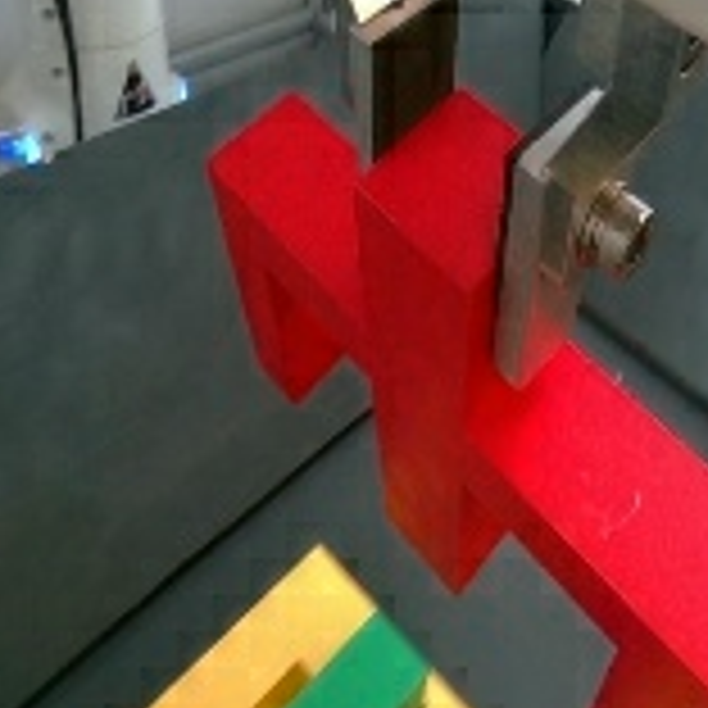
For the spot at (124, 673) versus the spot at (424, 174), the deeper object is the spot at (124, 673).
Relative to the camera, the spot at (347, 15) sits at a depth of 13.0 centimetres.
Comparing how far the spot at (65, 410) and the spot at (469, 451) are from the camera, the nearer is the spot at (469, 451).
